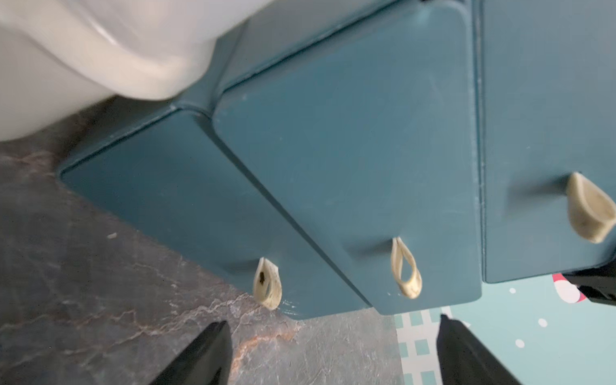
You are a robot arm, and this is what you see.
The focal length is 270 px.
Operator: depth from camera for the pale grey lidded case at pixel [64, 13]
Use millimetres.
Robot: 56 millimetres
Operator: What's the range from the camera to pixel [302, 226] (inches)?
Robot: 4.6 inches
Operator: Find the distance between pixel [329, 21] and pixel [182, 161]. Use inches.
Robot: 2.6 inches
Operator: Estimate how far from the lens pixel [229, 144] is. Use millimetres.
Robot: 85 millimetres
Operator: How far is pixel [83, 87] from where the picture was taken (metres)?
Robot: 0.069 metres
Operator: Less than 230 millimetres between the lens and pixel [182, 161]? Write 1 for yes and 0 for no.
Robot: 1
